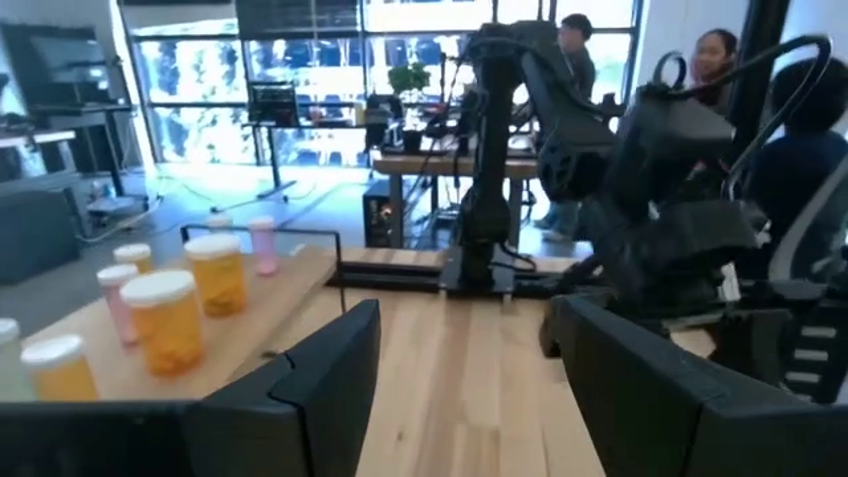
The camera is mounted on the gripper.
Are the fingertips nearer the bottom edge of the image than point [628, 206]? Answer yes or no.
yes
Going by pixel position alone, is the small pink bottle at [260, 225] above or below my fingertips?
above
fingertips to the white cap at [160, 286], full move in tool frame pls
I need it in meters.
left: 0.196 m, then down: 0.074 m, then forward: 0.170 m
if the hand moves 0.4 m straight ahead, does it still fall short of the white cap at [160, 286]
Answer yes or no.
no
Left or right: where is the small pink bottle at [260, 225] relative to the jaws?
left
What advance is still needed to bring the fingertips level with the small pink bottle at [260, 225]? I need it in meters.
0.337 m
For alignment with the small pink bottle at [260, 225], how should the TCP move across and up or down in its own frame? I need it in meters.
left: 0.190 m, then down: 0.083 m
